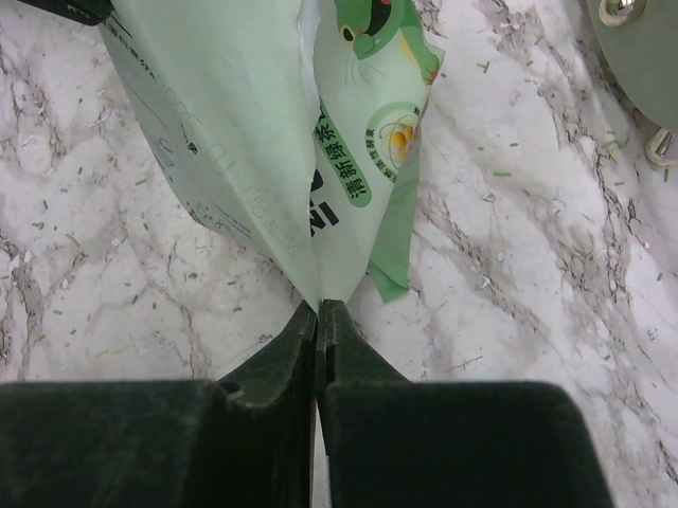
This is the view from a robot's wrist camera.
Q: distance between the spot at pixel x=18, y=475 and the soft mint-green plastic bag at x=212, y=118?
11 centimetres
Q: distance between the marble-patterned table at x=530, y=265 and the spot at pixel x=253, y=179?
21 centimetres
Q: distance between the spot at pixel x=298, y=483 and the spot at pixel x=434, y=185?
25 centimetres
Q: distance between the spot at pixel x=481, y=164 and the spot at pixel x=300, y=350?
24 centimetres
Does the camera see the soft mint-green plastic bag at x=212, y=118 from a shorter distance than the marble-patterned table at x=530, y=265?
Yes
